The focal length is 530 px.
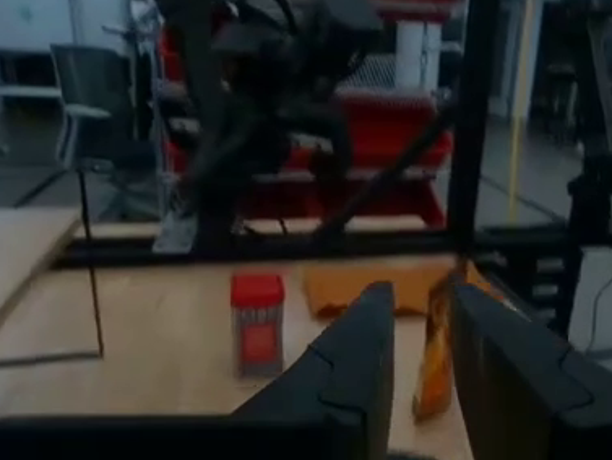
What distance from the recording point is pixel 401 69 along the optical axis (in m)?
2.655

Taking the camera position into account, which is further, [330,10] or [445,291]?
[330,10]

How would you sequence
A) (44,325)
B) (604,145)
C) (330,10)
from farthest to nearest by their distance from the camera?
1. (604,145)
2. (44,325)
3. (330,10)

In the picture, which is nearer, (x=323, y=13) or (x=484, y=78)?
(x=323, y=13)

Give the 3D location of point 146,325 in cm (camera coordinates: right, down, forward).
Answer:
(-16.3, 9.9, 57.6)

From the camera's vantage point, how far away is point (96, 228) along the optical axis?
0.842 metres

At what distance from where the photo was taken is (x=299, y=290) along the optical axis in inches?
25.68

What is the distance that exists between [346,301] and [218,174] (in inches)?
9.62

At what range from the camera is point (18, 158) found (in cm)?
404.2

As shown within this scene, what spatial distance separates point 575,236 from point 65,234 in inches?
27.94

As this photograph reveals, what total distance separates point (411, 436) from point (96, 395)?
0.261 m

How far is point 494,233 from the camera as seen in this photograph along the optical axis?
31.44 inches

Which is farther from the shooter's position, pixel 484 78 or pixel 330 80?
pixel 484 78

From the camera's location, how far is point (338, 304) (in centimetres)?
59.4

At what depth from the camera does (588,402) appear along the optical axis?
0.186ft

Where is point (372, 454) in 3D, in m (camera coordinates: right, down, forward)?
(0.008, 0.028, 0.065)

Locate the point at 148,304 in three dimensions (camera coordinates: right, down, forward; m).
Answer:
(-0.174, 0.083, 0.620)

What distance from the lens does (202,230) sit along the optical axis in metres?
0.751

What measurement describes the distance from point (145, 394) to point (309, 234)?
1.158 ft

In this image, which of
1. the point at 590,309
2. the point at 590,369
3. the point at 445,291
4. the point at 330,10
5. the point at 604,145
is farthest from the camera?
the point at 590,309

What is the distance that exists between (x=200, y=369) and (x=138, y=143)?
9.826 ft

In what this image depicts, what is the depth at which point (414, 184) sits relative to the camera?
2.203 m

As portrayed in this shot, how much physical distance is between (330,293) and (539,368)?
1.832 feet
